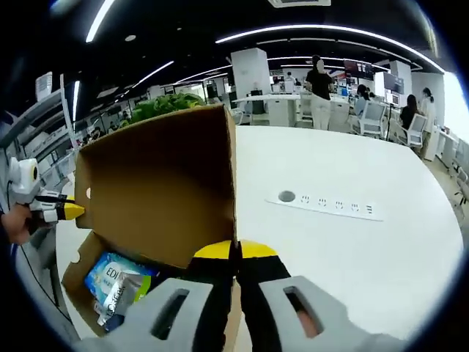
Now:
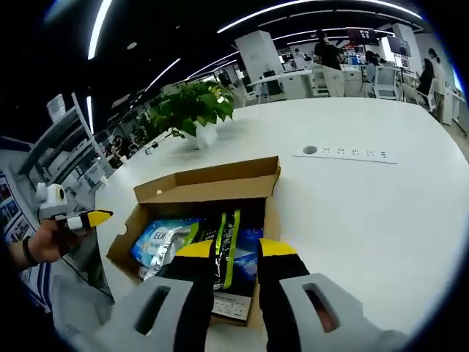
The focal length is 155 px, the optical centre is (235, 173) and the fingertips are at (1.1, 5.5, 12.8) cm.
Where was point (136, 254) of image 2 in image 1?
[90, 285]
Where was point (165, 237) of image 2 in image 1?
[117, 277]
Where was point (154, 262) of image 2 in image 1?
[107, 304]
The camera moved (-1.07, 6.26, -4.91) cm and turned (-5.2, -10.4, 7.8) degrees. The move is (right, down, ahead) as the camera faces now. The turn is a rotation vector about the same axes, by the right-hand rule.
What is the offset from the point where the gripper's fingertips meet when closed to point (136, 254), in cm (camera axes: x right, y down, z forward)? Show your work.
Match in image 1: (90, 285)
Lens distortion: too large to triangulate
Depth by eye ≈ 23.6 cm
Right of the camera ≈ -20.1 cm
Down from the camera ≈ 16.5 cm
Offset = (right, down, depth) − fingertips = (-20.1, 16.5, 23.6) − (1.1, 5.5, 12.8) = (-21.2, 11.0, 10.8) cm
Would closing now pinch that exact spot? no
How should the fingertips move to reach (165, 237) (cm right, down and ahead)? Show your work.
Match in image 1: (117, 277)
Lens distortion: too large to triangulate
Depth by eye ≈ 25.0 cm
Right of the camera ≈ -13.1 cm
Down from the camera ≈ 11.9 cm
Offset = (right, down, depth) − fingertips = (-13.1, 11.9, 25.0) − (1.1, 5.5, 12.8) = (-14.2, 6.4, 12.2) cm
Would closing now pinch that exact spot? no
